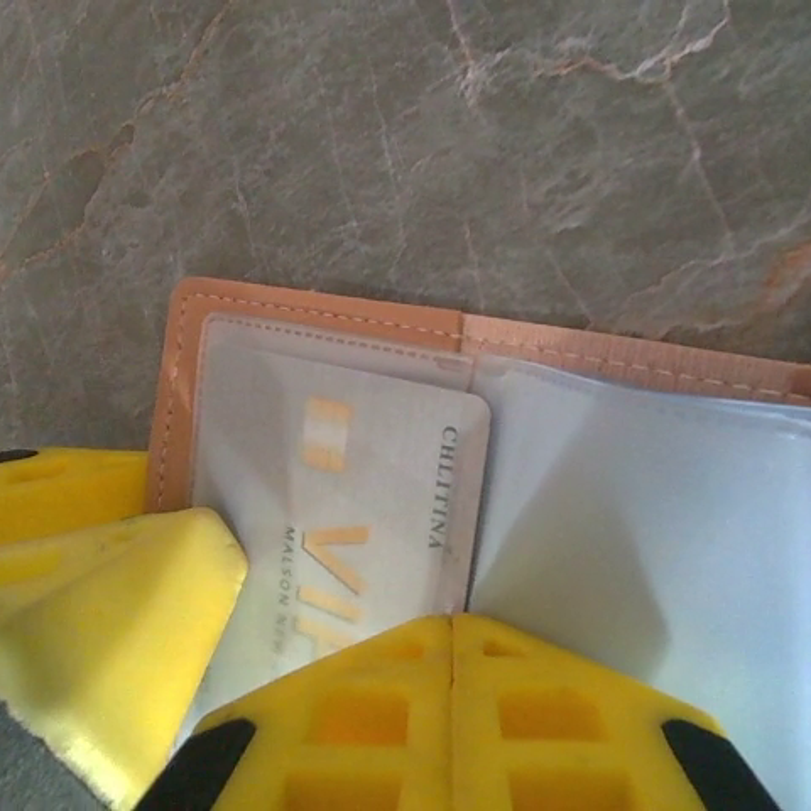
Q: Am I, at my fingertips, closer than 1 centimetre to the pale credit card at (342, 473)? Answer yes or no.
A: no
